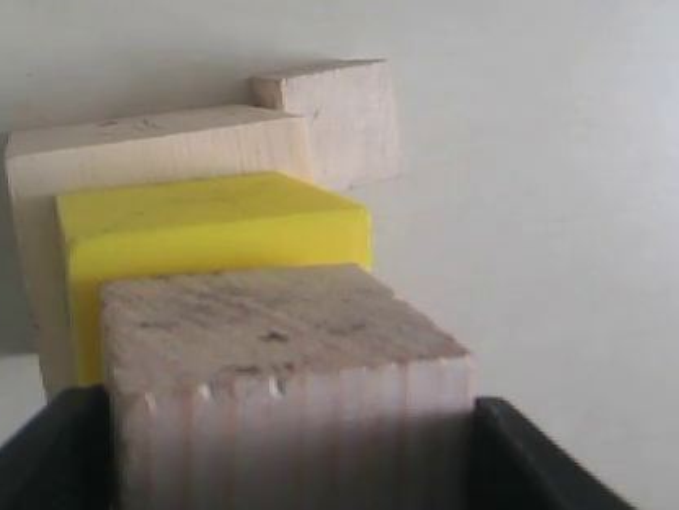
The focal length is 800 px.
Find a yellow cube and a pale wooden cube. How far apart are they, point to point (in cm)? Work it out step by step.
Yellow cube: pixel (248, 221), depth ≈ 15.6 cm
Pale wooden cube: pixel (292, 406), depth ≈ 10.5 cm
Offset in the image plane ≈ 2.6 cm
Depth offset = 15.6 - 10.5 = 5.1 cm
Total distance = √(offset in the image plane² + depth offset²) = √(2.6² + 5.1²) = 5.7 cm
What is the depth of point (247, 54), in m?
0.286
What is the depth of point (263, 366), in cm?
10.7
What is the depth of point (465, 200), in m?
0.325
